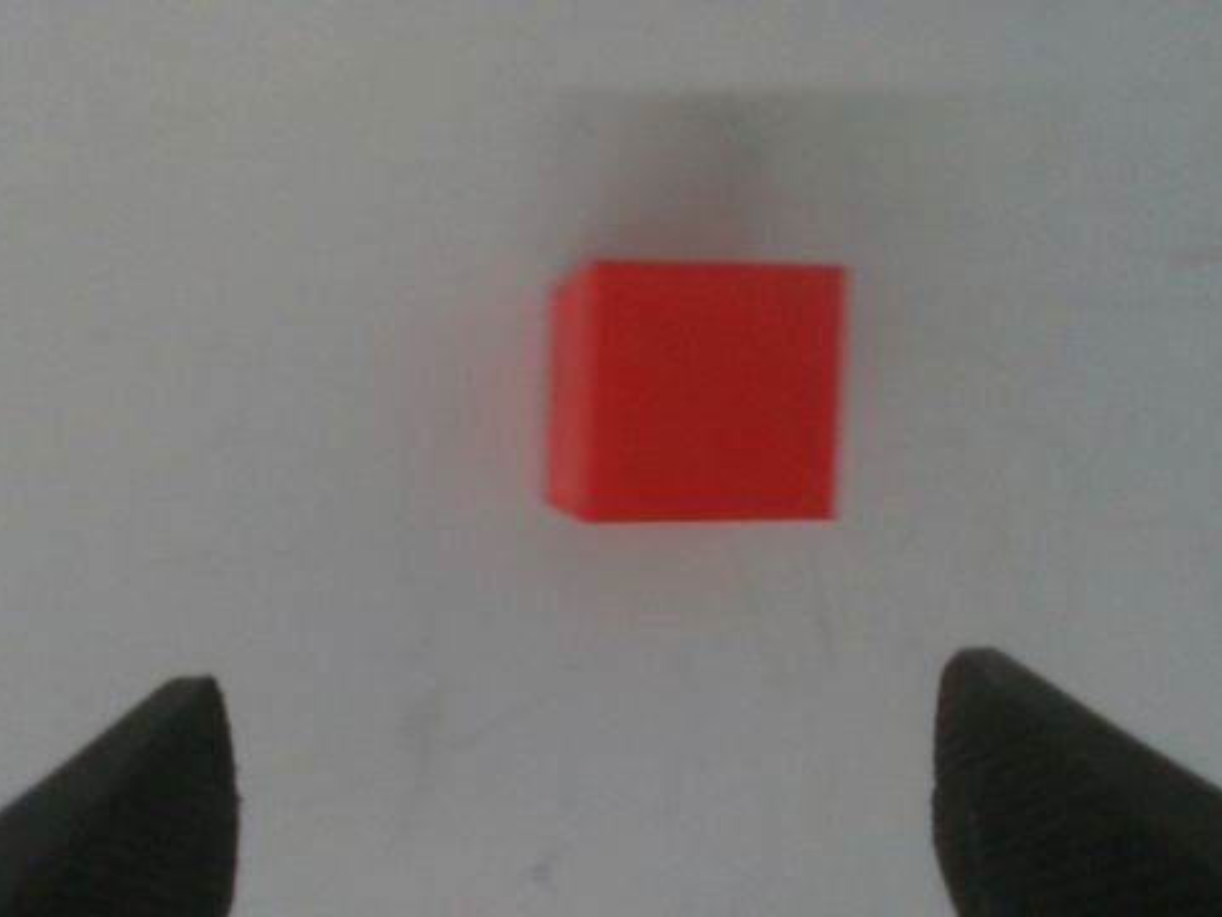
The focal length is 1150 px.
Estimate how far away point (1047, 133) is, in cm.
28.1
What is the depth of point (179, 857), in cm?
10.2
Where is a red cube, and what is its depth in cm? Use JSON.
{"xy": [696, 345], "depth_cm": 22.7}
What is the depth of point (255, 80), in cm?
24.6
